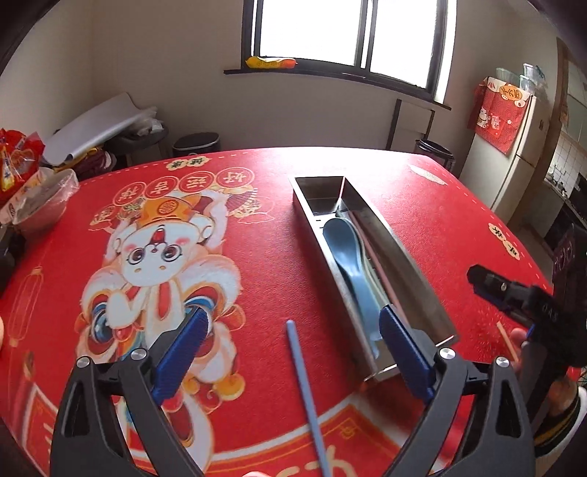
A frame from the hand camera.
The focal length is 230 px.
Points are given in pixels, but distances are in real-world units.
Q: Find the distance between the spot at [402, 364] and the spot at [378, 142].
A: 151.3 cm
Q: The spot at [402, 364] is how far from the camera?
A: 8.0 cm
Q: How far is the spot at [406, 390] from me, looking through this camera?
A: 15.3 cm
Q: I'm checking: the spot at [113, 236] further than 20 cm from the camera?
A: yes
